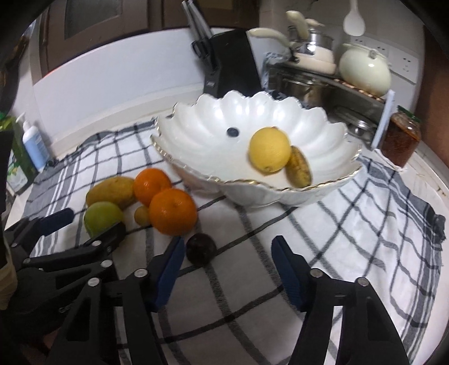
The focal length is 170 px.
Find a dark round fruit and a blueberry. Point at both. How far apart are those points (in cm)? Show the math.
Dark round fruit: at (201, 248), depth ≈ 14.2 cm
Blueberry: at (232, 131), depth ≈ 29.0 cm
Offset across the image ≈ 15.8 cm
Depth offset = 29.0 − 14.2 = 14.8 cm
Distance = √(offset across the image² + depth offset²) = √(15.8² + 14.8²) = 21.6 cm
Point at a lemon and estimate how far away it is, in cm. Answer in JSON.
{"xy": [269, 148], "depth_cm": 19.4}
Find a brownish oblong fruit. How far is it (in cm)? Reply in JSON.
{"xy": [299, 166], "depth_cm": 18.8}
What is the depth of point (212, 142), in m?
0.281
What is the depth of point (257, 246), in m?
0.161
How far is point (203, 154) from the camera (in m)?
0.255
